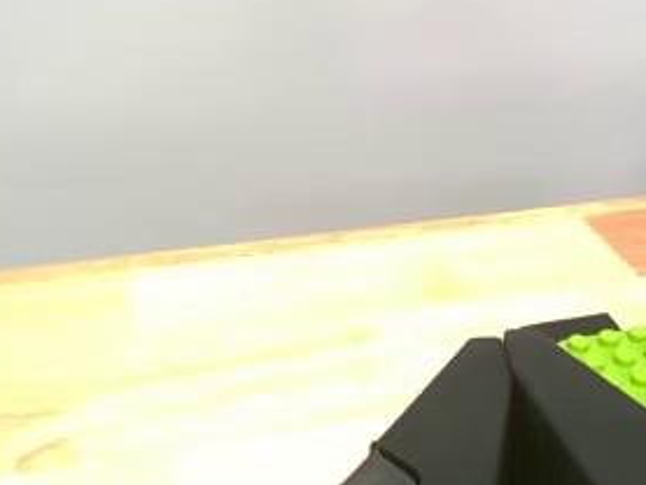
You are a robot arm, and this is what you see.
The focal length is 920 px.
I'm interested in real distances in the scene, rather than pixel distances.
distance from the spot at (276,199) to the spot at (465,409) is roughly 1012 millimeters
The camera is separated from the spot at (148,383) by 411 millimeters.
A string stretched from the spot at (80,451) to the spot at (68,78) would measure 674 millimeters.
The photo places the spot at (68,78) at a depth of 976 millimeters.
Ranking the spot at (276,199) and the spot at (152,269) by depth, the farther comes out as the spot at (276,199).
